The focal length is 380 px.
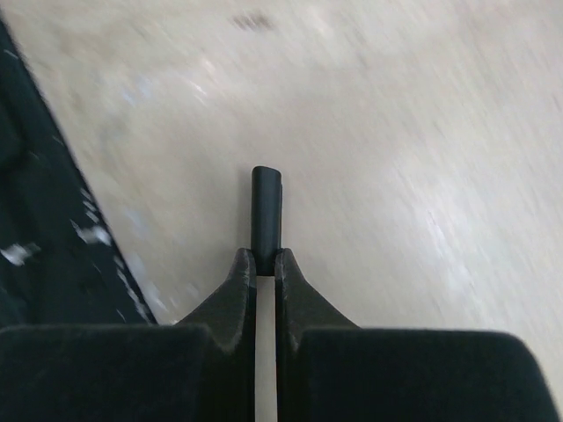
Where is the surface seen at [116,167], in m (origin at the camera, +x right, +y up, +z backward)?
(-0.067, 0.018, -0.152)

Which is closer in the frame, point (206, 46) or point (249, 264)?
point (249, 264)

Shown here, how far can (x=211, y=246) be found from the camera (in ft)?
0.509

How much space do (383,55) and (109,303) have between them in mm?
153

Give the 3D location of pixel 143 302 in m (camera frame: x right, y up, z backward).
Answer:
(-0.055, -0.037, -0.151)

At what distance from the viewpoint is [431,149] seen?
165mm

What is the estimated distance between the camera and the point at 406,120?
164mm

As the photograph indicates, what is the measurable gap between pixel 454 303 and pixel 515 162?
6.7 centimetres

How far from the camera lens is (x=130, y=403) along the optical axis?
0.101 feet

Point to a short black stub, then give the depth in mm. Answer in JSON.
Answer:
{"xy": [266, 211], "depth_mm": 146}

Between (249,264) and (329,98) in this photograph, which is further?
(329,98)

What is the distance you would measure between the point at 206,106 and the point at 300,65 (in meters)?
0.043

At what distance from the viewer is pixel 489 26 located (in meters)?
0.169

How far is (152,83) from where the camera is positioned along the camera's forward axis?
155 mm

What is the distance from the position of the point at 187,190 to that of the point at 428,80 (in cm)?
11.3

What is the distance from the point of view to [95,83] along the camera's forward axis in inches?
6.01

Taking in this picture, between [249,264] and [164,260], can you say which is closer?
[249,264]

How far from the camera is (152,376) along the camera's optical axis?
0.032m
